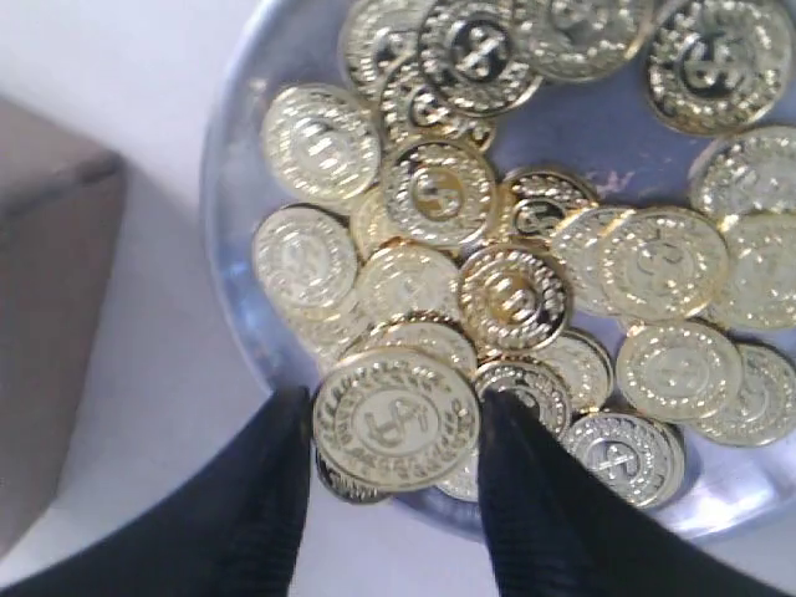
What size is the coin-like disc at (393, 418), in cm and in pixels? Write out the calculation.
True size ≈ 3.4 cm
Endpoints: (323, 383), (468, 456)
Size in the image = √((468 − 323)² + (456 − 383)²) = 162 px
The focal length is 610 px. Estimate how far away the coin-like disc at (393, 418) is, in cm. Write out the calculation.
Distance = focal length × true size ÷ size in the image = 610 × 3.4 ÷ 162 = 12.8 cm
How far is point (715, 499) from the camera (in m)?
0.193
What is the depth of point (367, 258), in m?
0.192
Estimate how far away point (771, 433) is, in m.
0.183
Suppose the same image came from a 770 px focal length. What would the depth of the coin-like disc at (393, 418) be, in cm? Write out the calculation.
Distance = focal length × true size ÷ size in the image = 770 × 3.4 ÷ 162 = 16.2 cm
